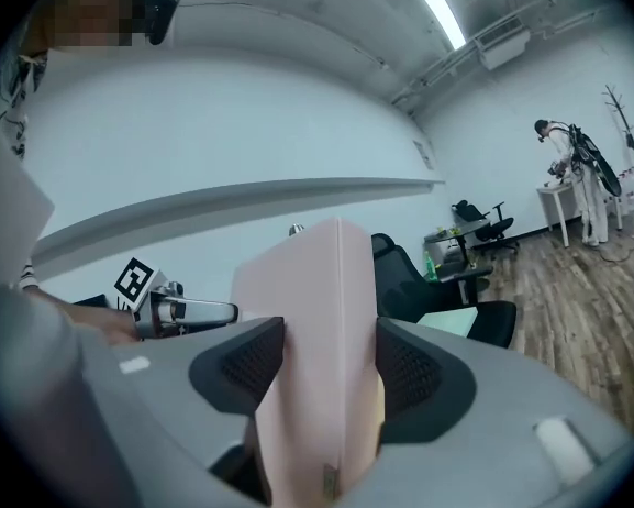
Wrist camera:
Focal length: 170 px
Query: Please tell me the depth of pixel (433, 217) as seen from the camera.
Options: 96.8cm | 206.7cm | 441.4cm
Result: 206.7cm
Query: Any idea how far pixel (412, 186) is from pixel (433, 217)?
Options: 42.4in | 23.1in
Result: 23.1in
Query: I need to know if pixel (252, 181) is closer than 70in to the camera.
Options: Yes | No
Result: Yes
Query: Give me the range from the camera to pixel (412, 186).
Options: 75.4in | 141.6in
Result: 75.4in
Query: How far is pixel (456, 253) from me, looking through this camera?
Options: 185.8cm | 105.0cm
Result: 185.8cm
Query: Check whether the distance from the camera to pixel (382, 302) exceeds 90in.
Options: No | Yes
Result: No
